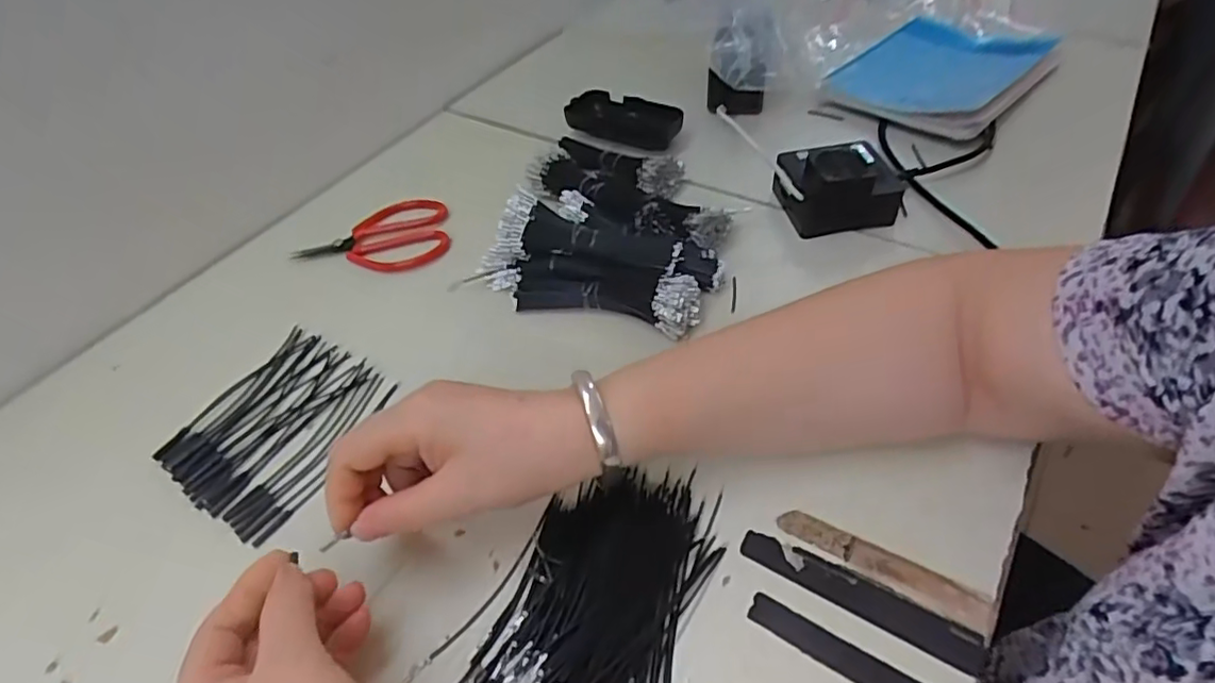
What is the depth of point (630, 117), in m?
0.598
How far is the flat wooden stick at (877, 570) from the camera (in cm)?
31.7
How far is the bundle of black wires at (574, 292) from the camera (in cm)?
45.5
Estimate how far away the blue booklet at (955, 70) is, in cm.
62.1
